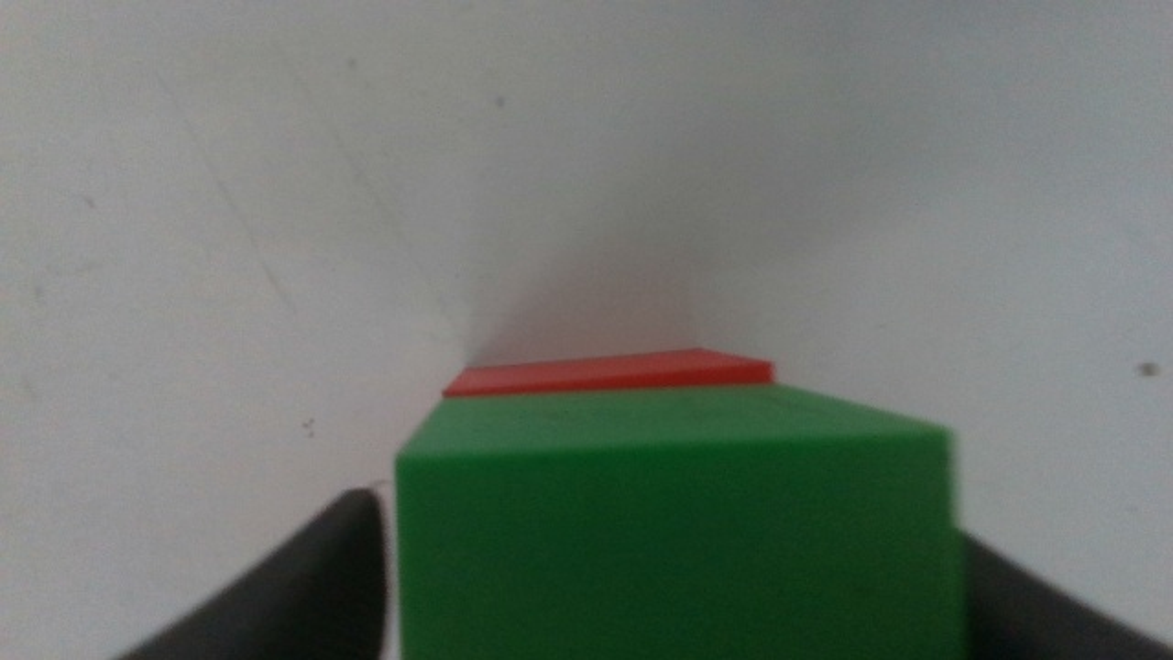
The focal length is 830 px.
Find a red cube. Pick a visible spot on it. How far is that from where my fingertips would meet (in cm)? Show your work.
Where the fingertips would meet: at (621, 533), depth ~ 11.9 cm
Red cube: at (614, 374), depth ~ 15.3 cm
Forward = object depth - fingertip depth = 15.3 - 11.9 = 3.4 cm
Right of the fingertips ~ 0.0 cm
Down from the fingertips ~ -2.1 cm
Distance = sqrt(forward**2 + right**2 + down**2) = sqrt(3.4**2 + 0.0**2 + (-2.1)**2) = 4.0 cm
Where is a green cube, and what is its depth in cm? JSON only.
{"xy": [679, 532], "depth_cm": 7.2}
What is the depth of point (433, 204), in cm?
16.8
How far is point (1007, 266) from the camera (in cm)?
17.5
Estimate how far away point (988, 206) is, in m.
0.174
